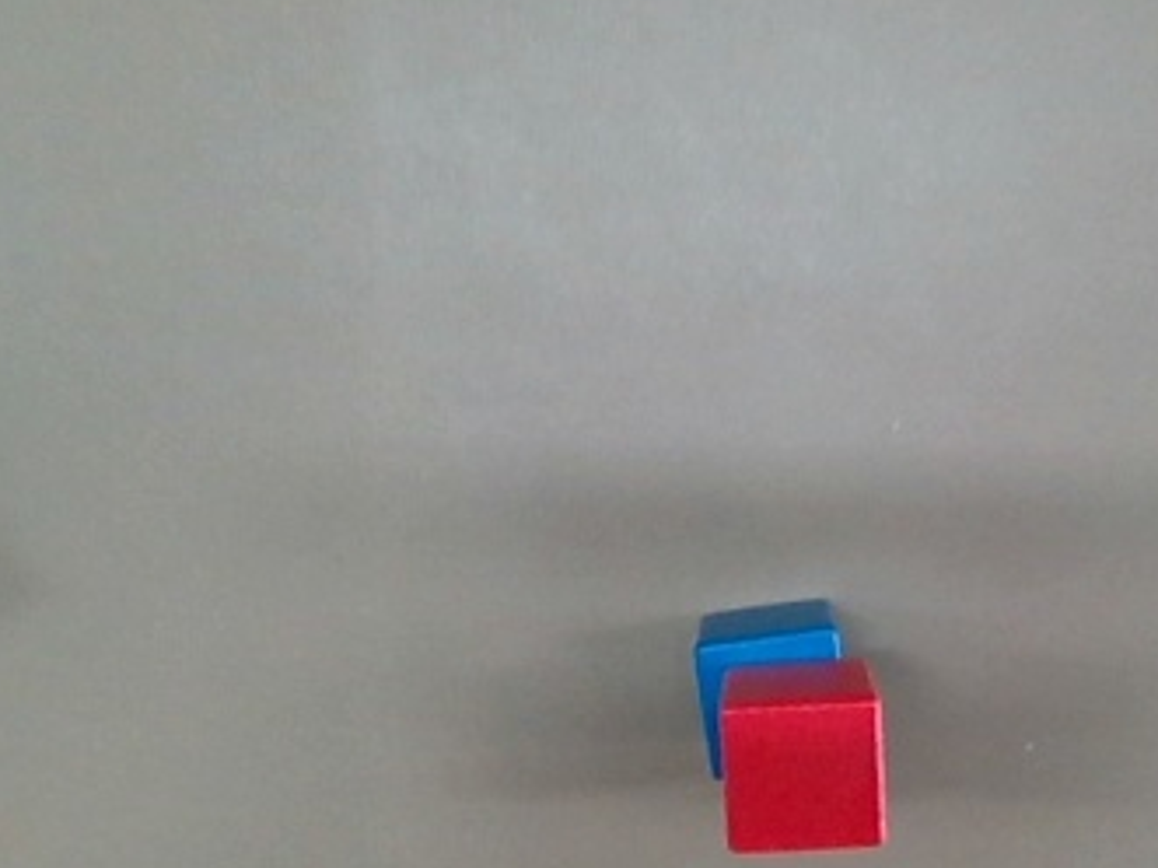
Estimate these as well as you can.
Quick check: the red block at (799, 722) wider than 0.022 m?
Yes.
